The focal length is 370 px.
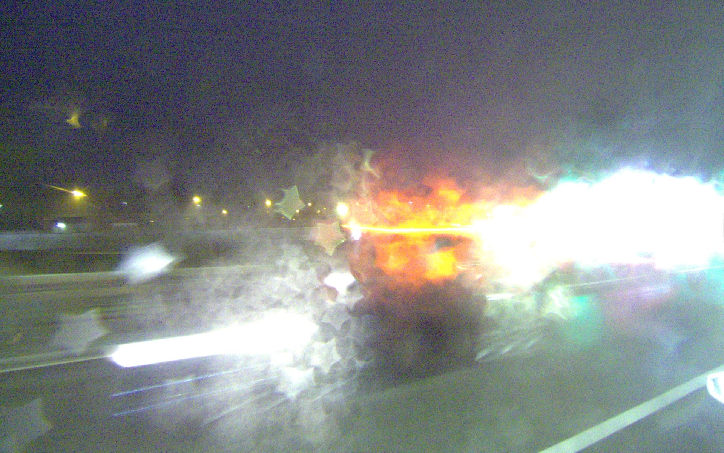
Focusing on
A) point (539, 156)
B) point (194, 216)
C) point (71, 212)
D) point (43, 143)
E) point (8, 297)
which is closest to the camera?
point (8, 297)

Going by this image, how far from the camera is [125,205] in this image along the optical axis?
11.3 metres

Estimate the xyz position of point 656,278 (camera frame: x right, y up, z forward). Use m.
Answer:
(8.96, -1.46, 11.40)

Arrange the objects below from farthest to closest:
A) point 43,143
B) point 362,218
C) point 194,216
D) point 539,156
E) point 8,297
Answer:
point 539,156, point 362,218, point 194,216, point 43,143, point 8,297

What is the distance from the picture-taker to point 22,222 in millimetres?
9627

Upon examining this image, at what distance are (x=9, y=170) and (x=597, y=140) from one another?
1868 cm

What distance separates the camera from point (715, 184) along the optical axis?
20.8 metres

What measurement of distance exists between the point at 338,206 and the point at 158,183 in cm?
665

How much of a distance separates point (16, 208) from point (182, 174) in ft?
13.4

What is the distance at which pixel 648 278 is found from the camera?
38.0 ft

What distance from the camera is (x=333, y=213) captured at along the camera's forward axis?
1556 centimetres

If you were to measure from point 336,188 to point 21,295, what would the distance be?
11622 millimetres

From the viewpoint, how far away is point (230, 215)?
1179 cm

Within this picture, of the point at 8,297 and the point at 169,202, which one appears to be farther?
the point at 169,202

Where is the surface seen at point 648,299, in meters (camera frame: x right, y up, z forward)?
(6.18, -1.48, 8.08)

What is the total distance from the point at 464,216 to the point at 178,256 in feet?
129

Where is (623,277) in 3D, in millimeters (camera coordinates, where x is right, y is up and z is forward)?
(8094, -1439, 11606)

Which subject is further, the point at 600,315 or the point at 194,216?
the point at 194,216

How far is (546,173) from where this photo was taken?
1421 cm

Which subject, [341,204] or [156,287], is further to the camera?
[341,204]

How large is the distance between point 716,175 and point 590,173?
39.5ft

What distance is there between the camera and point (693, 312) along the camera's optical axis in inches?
267

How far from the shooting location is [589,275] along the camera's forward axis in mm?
10922
